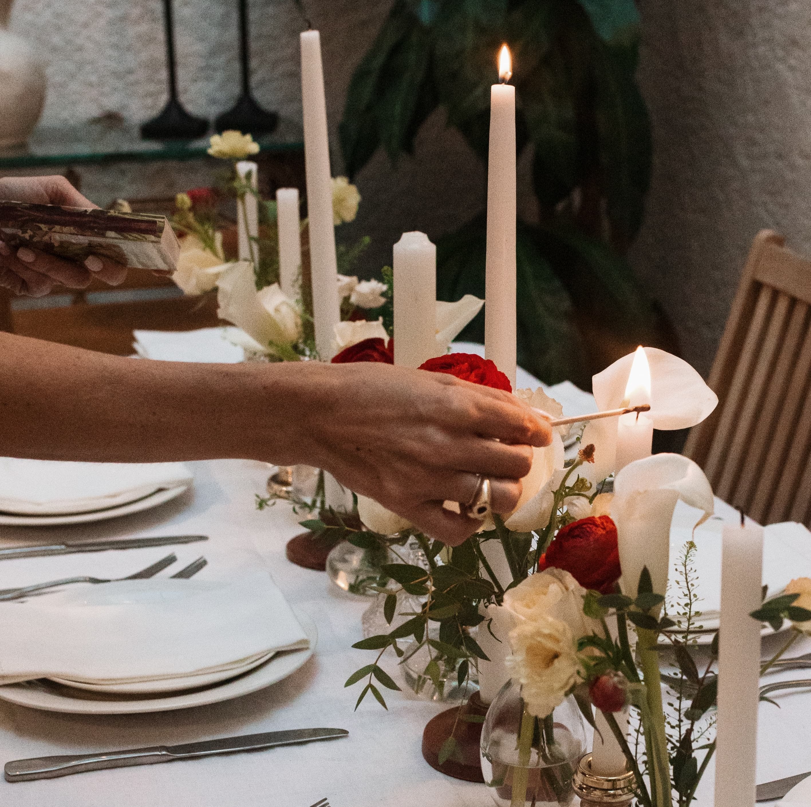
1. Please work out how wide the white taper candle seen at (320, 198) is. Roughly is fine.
20 millimeters
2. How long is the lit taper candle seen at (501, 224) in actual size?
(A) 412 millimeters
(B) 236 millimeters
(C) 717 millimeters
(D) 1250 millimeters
(B)
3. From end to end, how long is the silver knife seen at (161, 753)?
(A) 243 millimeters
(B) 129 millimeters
(A)
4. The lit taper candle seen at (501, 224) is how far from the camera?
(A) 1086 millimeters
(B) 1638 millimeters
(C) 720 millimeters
(A)
